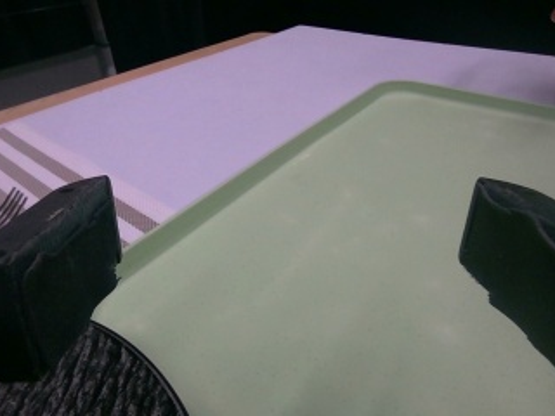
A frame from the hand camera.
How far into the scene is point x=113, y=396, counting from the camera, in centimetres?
12.6
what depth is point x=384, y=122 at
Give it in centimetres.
33.7
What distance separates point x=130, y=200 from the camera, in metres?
0.250
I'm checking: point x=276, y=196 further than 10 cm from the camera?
yes
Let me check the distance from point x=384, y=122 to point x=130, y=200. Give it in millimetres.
223
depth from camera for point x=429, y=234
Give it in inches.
8.5
